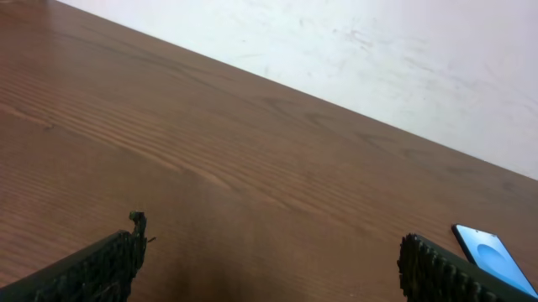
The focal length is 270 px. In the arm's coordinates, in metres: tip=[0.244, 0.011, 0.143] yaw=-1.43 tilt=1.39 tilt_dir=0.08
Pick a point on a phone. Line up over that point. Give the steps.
Phone: pixel (493, 253)
Where the gripper would land: below the image
Offset right in the image ≈ 0.362 m
Offset up in the image ≈ 0.152 m
Image right, in the arm's axes = (cos(yaw), sin(yaw)) = (cos(-1.43), sin(-1.43)) = (0.140, -0.990)
Image up, in the arm's axes = (-sin(yaw), cos(yaw)) = (0.990, 0.140)
Move = offset right × image right + offset up × image up = 0.362 × (0.140, -0.990) + 0.152 × (0.990, 0.140) = (0.201, -0.337) m
Target = tip + move = (0.244, 0.011) + (0.201, -0.337) = (0.445, -0.326) m
Length of the move = √(0.201² + (-0.337)²) = 0.392 m
Lined up to begin with (within 0.02 m)? 0.392 ≥ 0.02, so no
